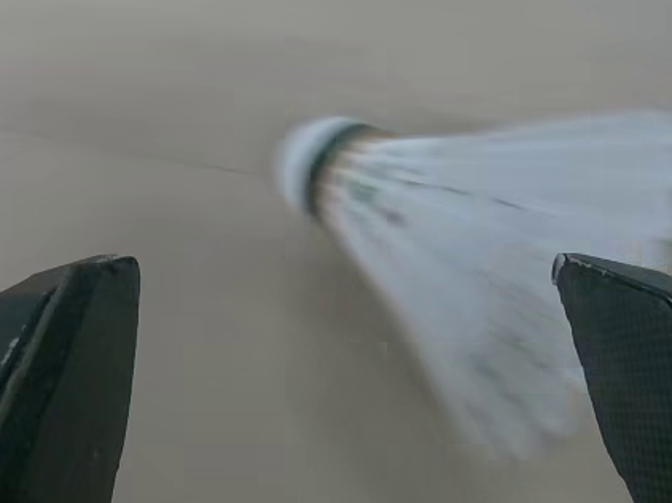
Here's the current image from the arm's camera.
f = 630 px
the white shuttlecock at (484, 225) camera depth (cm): 14.4
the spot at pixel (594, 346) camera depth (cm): 9.6
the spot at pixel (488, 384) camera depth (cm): 12.7
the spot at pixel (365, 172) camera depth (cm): 15.4
